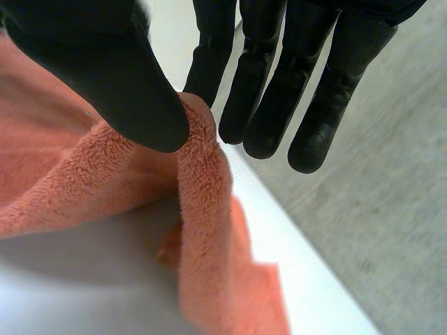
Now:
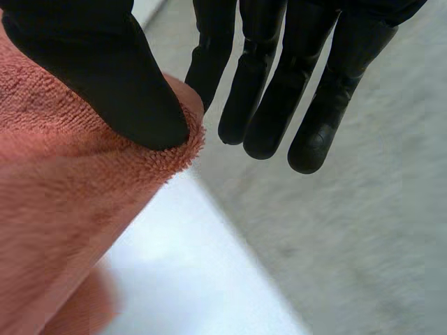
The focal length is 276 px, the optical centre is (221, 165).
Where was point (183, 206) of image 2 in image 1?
[265, 219]
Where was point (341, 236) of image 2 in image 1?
[426, 253]
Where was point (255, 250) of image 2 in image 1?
[332, 263]
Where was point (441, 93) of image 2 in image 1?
out of view
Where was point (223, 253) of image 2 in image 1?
[304, 264]
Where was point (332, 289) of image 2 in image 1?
[418, 307]
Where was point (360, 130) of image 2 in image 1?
[444, 148]
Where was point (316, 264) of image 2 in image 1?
[399, 280]
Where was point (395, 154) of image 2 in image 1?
out of view
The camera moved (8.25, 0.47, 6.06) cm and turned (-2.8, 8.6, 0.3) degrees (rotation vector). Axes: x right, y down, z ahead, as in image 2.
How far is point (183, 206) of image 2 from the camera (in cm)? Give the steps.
Match in image 1: (265, 219)
Lens distortion: small
With the camera's turn undone = (265, 219) rotated by (2.8, -8.6, -0.3) degrees = (223, 204)
Shift in x = 223 − 183 = 40 px
Pixels from centre = 223 − 221 = 2 px
Depth = (focal length × move right − pixels from centre × move ahead) / shift = (276 × 8.25 − 2 × 6.06) / 40 = (2277 − 12.12) / 40 = 2264.88 / 40 = 56.6 cm
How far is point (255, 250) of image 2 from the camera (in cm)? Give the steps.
Match in image 1: (332, 263)
Lens distortion: small
With the camera's turn undone = (332, 263) rotated by (2.8, -8.6, -0.3) degrees = (285, 243)
Shift in x = 285 − 255 = 30 px
Pixels from centre = 285 − 221 = 64 px
Depth = (focal length × move right − pixels from centre × move ahead) / shift = (276 × 8.25 − 64 × 6.06) / 30 = (2277 − 387.84) / 30 = 1889.16 / 30 = 63.0 cm
